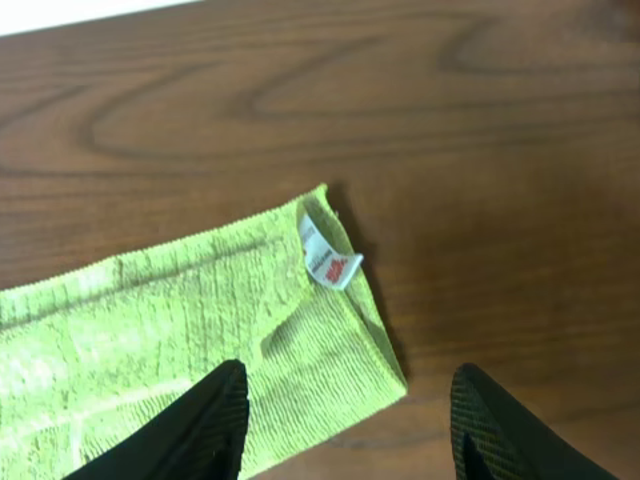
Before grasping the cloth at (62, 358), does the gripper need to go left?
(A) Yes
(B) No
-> A
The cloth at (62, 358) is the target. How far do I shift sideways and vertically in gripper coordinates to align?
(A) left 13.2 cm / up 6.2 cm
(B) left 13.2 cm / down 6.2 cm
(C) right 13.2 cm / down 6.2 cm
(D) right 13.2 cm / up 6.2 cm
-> B
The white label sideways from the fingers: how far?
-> left 0.8 cm
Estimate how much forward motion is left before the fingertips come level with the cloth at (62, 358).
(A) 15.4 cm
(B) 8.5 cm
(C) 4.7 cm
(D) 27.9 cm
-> B
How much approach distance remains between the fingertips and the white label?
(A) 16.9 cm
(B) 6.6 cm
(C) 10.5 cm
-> C
